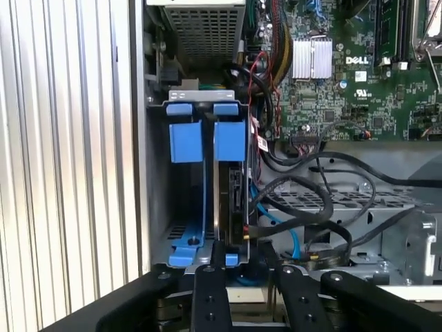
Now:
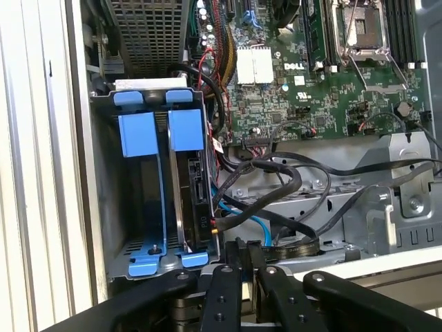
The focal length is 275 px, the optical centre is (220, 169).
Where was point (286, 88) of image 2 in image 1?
[344, 85]
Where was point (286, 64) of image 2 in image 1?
[348, 58]
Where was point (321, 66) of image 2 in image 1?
[388, 62]
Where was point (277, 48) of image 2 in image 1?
[340, 39]
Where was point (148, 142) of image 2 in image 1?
[194, 151]
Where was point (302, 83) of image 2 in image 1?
[364, 79]
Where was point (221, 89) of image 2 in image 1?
[272, 89]
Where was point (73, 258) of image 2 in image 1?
[126, 227]
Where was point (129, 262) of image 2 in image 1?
[171, 249]
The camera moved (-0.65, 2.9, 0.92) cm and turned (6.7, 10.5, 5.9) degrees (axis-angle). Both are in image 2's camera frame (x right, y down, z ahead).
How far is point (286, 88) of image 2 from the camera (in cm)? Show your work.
Match in image 1: (344, 85)
Lens distortion: small
Corrected for the turn = (344, 85) rotated by (-6.7, -10.5, -5.9) degrees = (278, 114)
Shift in y = 114 - 88 = 26 px
Pixels from centre = 114 - 169 = -55 px
Depth = (focal length × move down - pixels from centre × move ahead) / shift = (275 × 2.9 - (-55) × 0.92) / 26 = (797.5 - (-50.6)) / 26 = 848.1 / 26 = 32.6 cm
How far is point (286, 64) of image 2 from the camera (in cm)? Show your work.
Match in image 1: (348, 58)
Lens distortion: small
Corrected for the turn = (348, 58) rotated by (-6.7, -10.5, -5.9) degrees = (278, 90)
Shift in y = 90 - 64 = 26 px
Pixels from centre = 90 - 169 = -79 px
Depth = (focal length × move down - pixels from centre × move ahead) / shift = (275 × 2.9 - (-79) × 0.92) / 26 = (797.5 - (-72.68)) / 26 = 870.18 / 26 = 33.5 cm
